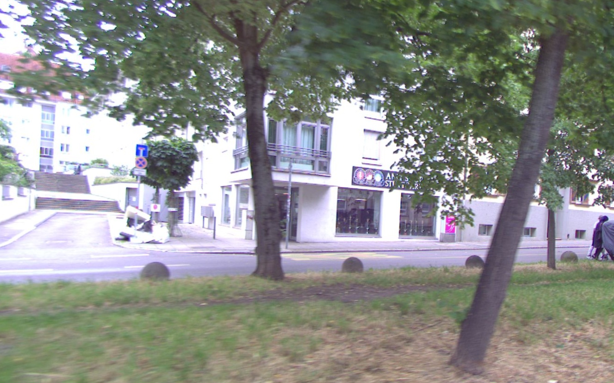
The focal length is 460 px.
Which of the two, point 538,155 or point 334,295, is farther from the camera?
point 334,295

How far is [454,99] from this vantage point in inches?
186

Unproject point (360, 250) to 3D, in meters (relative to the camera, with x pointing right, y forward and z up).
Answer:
(1.97, 16.40, -2.06)

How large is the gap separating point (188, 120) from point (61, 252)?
928cm

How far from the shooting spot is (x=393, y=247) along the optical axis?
59.1ft

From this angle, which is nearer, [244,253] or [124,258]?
[124,258]

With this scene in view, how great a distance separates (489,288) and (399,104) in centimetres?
243

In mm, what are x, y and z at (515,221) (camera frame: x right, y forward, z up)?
(1697, 3539, -227)

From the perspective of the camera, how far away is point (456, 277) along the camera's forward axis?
830 cm

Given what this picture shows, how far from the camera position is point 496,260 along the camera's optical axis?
3.54 metres

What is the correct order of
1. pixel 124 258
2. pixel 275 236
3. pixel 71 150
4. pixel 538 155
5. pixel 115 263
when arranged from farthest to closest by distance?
pixel 71 150
pixel 124 258
pixel 115 263
pixel 275 236
pixel 538 155

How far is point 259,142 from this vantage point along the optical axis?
28.0 ft

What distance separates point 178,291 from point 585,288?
20.9 ft

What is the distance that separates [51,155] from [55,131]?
4912 millimetres

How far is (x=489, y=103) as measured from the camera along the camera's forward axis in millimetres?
4252

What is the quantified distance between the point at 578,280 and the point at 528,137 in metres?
5.68

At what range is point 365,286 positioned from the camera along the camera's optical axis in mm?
7396

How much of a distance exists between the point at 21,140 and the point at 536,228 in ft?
270

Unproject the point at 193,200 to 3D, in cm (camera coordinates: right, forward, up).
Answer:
(-783, 3317, -63)

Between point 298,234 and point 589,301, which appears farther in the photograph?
point 298,234

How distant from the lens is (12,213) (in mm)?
27122

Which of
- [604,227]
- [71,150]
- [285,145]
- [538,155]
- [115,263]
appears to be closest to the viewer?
[538,155]

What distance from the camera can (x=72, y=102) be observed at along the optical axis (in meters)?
7.97
